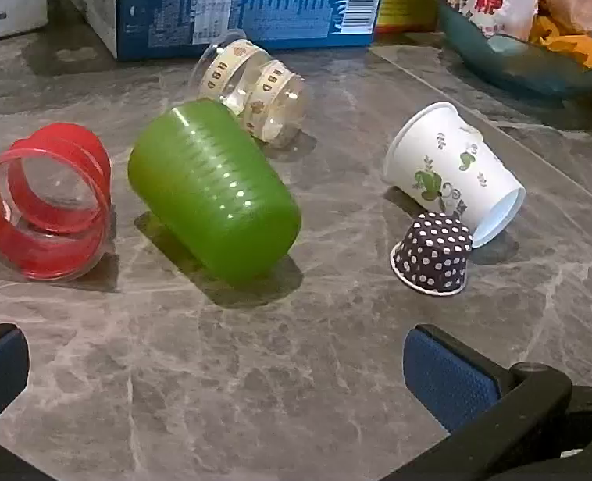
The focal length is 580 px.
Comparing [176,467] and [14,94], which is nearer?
[176,467]

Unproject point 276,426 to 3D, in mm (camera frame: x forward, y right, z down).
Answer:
(242, -7, 80)

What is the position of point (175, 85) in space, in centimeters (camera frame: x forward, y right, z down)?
(47.4, -10.1, -13.1)

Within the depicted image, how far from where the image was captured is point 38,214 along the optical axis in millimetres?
309

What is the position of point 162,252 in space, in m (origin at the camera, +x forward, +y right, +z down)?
(0.312, -0.072, 0.007)

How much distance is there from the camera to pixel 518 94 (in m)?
0.603

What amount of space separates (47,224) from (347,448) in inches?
7.80

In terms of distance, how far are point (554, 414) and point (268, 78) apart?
337mm

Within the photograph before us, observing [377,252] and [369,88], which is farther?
[369,88]

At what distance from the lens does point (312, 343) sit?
0.928ft

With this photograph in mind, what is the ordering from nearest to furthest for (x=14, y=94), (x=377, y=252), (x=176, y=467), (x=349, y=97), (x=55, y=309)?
(x=176, y=467)
(x=55, y=309)
(x=377, y=252)
(x=14, y=94)
(x=349, y=97)

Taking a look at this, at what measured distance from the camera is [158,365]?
0.254m

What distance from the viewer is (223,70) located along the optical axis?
386 millimetres

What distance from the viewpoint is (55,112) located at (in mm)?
408

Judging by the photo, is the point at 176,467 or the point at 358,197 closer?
the point at 176,467

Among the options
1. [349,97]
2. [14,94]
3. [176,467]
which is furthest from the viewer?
[349,97]

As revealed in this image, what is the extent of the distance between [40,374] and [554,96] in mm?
579

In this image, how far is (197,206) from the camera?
0.916 feet

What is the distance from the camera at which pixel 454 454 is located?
0.244ft

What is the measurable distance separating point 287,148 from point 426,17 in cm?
39.2

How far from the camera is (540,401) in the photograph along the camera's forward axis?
0.088m

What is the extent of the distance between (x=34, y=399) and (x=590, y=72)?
1.868 feet

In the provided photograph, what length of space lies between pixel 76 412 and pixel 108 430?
0.017m
